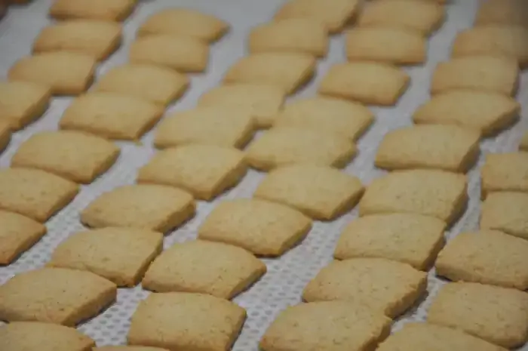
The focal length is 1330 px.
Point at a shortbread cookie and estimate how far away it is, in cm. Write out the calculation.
Position in the image: (369, 284)
Edge pixels: (308, 282), (426, 285)
Size in the image = sqrt((426 - 308)**2 + (285 - 282)**2) = 118 px
Physical size ~ 5.6 cm
Distance from the camera = focal length * physical size / size in the image = 1330 * 5.6 / 118 = 63.1 cm
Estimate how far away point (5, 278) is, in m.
0.663
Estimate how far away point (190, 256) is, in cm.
65.7
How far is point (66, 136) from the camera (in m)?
0.756
